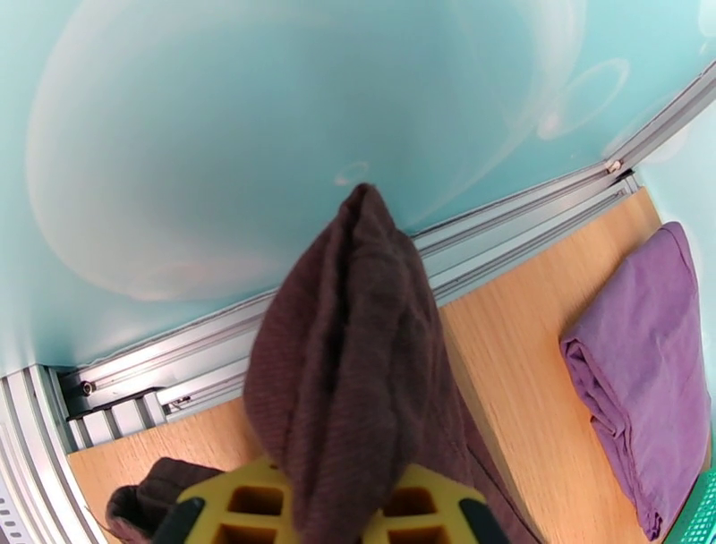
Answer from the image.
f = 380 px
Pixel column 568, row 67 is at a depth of 151 mm.
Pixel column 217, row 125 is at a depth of 108 mm.
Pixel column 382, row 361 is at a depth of 72 mm.
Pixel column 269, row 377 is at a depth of 77 mm.
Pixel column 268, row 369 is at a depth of 78 mm.
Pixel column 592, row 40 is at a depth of 128 mm.
